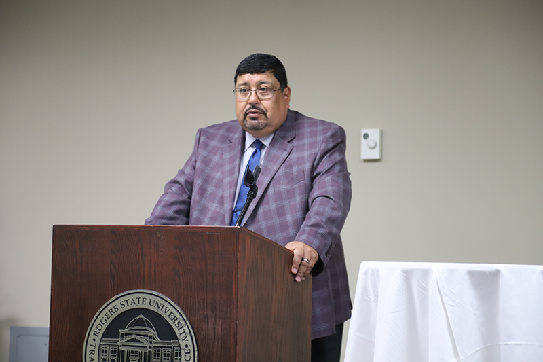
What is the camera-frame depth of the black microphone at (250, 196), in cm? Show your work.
Opposite edges: (249, 165), (238, 226)
Actual span across the view ≈ 17.4 cm
Span in pixels = √((249 - 238)² + (226 - 165)²) = 62 px
Focal length ≈ 1490 px
Depth = focal length · actual span / span in pixels = 1490 · 17.4 / 62 = 418.2 cm
